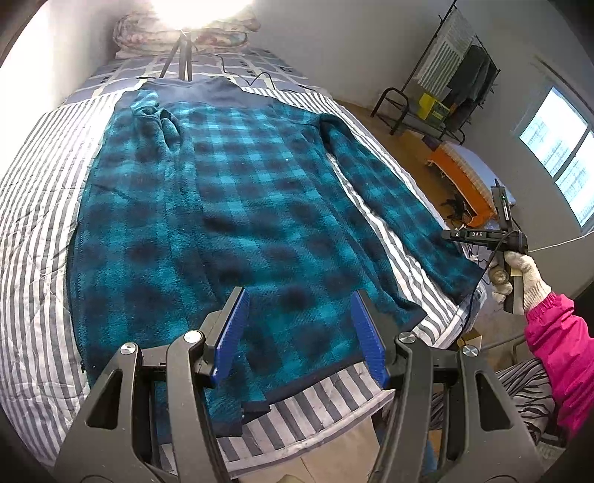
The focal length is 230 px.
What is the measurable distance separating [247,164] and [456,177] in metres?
1.724

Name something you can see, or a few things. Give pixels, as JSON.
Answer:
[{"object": "grey-and-white striped bed", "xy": [33, 207]}]

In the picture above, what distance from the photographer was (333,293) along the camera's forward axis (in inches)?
9.35

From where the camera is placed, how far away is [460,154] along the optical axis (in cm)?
134.7

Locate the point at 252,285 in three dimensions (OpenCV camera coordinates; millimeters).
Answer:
(-44, 49, 216)

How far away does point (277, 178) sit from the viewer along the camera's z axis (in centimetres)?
32.0

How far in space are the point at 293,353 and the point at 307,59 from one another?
6.015ft

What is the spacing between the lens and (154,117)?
264 millimetres

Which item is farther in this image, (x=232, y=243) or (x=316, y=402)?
(x=232, y=243)

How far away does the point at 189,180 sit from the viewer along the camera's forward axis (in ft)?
0.798

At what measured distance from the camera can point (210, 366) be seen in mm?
64

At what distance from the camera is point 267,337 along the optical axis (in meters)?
0.191

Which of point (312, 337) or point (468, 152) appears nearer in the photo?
point (312, 337)

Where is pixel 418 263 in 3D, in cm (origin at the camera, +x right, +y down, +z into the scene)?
(20.6, 4.8, 34.2)

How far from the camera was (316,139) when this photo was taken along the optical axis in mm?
408

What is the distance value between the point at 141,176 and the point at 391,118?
226.6 cm

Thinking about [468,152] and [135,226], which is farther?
[468,152]

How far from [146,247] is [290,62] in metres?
1.717
